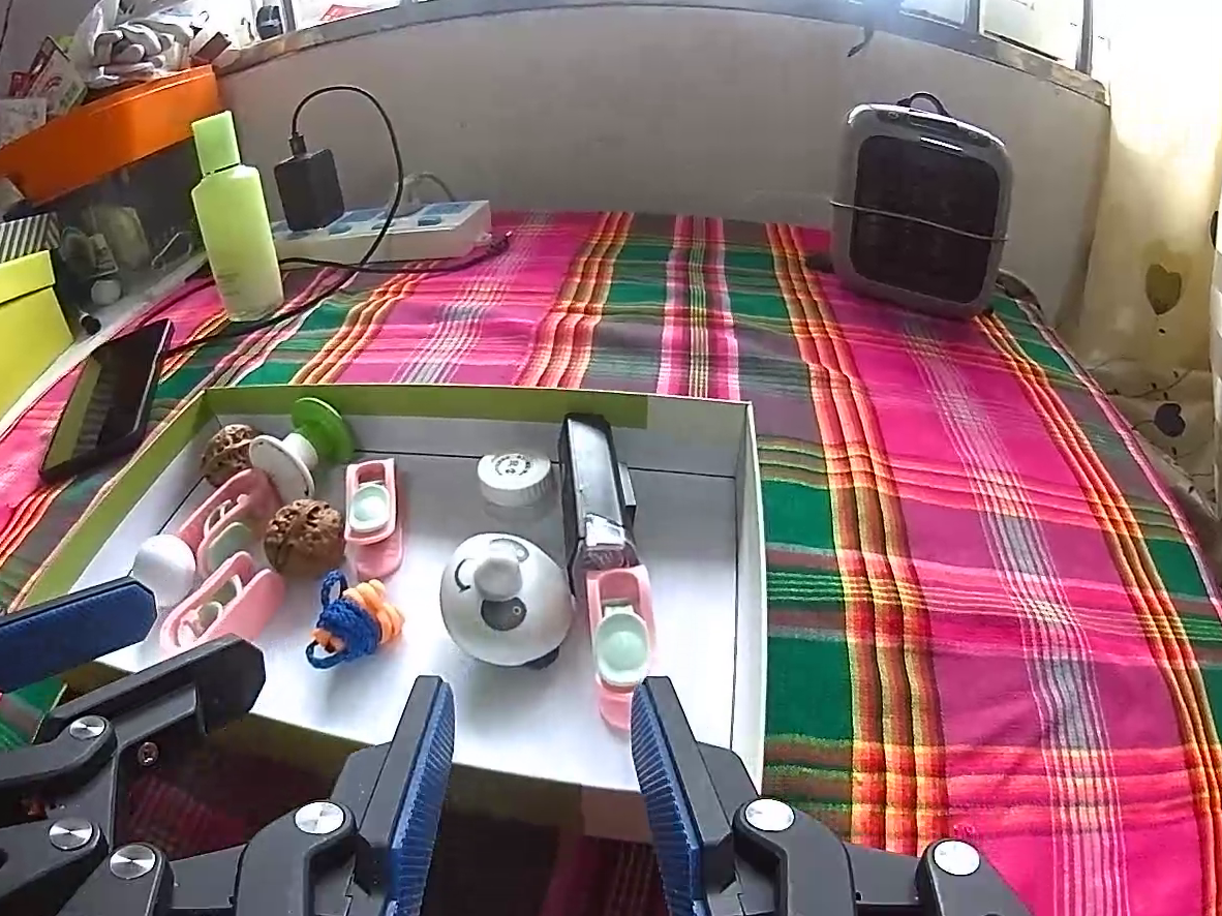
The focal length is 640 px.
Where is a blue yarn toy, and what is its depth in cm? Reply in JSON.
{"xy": [360, 619], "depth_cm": 18.4}
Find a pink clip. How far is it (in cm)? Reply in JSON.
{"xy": [371, 512], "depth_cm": 21.0}
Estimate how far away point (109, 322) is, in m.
0.483
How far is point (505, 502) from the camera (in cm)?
22.1
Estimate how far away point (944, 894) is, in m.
0.056
